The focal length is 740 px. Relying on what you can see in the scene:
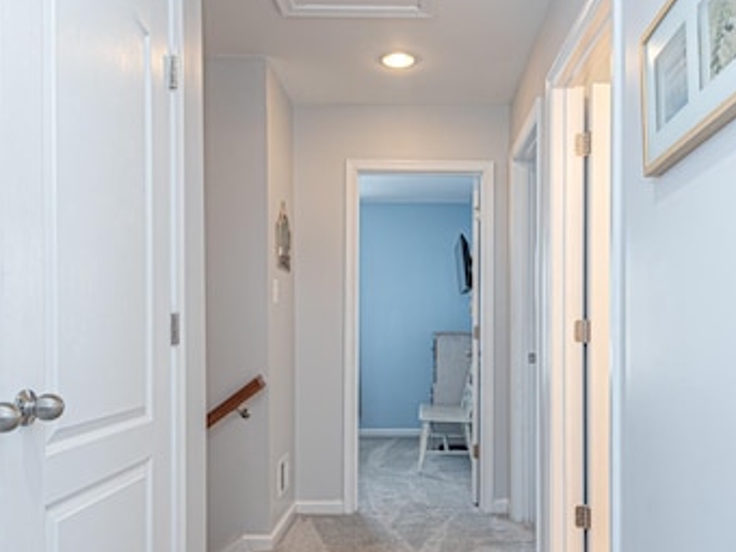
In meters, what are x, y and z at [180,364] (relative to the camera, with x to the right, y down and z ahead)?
(-0.51, 0.25, 2.06)

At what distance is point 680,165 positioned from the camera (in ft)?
4.70

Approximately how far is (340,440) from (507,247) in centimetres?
143

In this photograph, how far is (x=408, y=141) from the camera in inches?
167

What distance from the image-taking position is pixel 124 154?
1769mm

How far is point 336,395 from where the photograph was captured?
4.14 meters

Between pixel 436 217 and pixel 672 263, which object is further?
pixel 436 217

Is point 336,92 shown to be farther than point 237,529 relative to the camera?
Yes

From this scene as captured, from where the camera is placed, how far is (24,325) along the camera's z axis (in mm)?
1324

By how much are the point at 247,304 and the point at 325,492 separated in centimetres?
124

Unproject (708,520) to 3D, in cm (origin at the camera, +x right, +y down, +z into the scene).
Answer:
(59, 42, 122)

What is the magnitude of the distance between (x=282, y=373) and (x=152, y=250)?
80.9 inches

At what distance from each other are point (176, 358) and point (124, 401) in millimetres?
321

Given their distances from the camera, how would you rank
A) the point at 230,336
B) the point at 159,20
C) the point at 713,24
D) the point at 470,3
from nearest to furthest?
the point at 713,24
the point at 159,20
the point at 470,3
the point at 230,336

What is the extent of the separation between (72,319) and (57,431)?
22 cm

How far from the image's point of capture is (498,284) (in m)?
4.15

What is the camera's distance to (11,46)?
132 cm

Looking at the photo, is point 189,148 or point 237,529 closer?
point 189,148

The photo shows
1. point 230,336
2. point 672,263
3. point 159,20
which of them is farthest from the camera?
point 230,336

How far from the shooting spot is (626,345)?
1.74 metres

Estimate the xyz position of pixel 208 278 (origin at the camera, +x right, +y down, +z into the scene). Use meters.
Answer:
(-0.74, 0.02, 3.60)

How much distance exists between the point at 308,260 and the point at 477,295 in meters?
0.98

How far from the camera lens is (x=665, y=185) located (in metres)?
1.52
